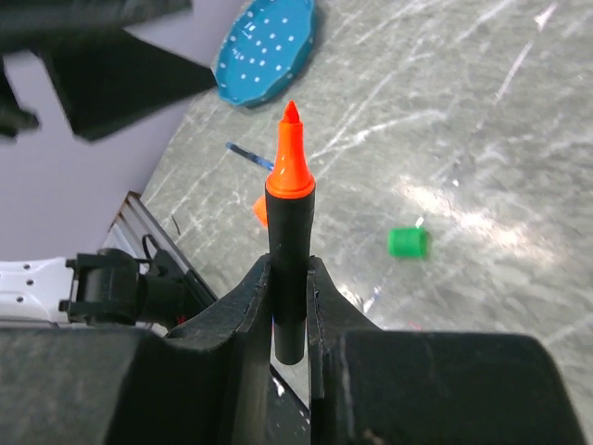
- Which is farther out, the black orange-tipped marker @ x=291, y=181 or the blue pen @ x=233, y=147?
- The blue pen.
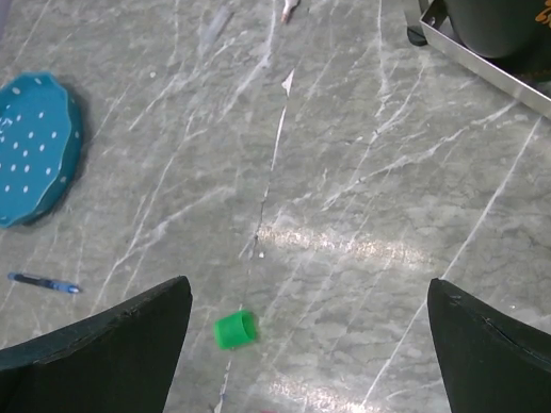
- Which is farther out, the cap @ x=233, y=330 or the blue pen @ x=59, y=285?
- The blue pen.
